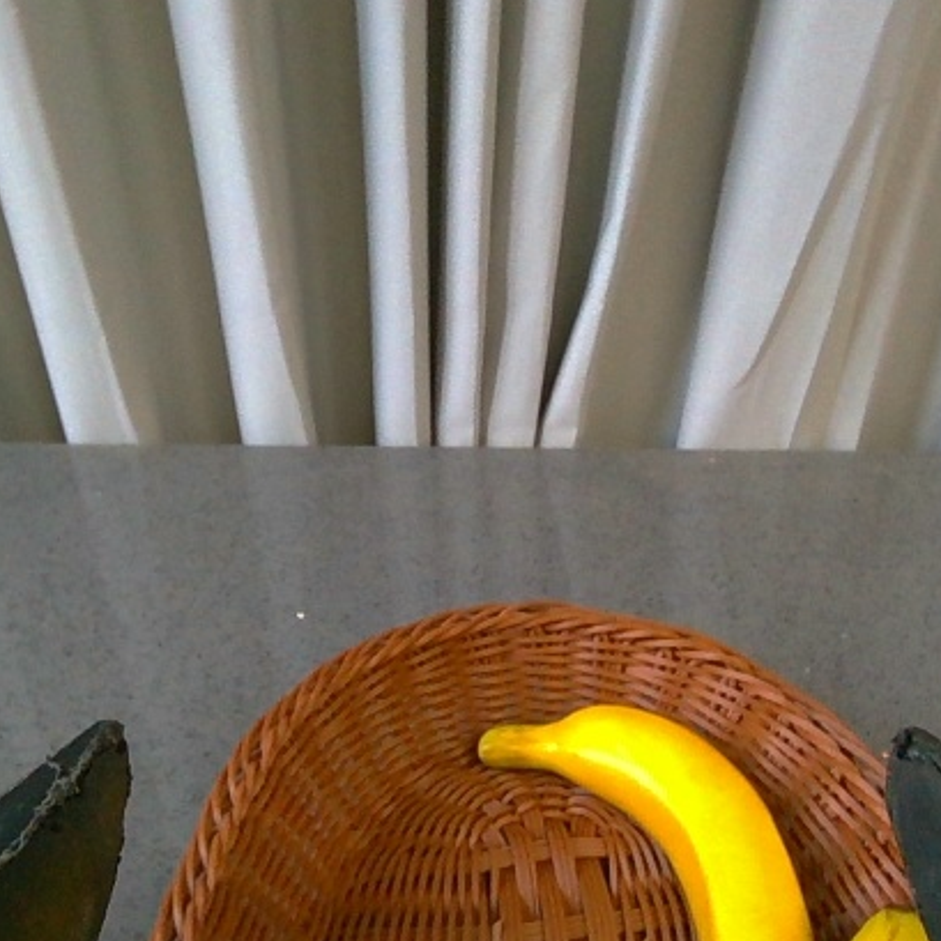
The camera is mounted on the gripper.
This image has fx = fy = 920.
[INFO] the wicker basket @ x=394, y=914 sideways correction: 22 millimeters left
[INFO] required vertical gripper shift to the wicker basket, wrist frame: 216 millimeters down
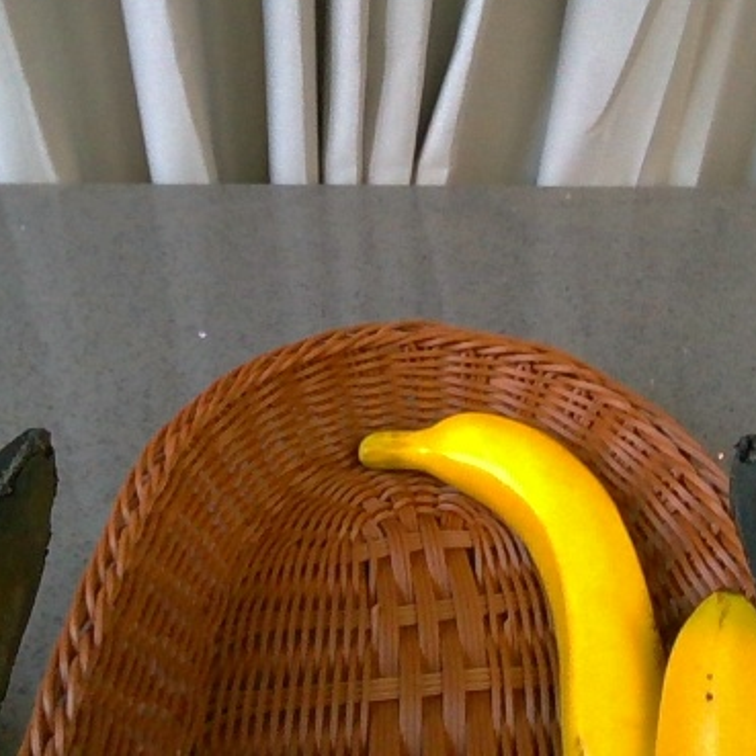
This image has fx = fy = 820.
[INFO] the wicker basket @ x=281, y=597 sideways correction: 27 millimeters left
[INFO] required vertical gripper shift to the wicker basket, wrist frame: 216 millimeters down
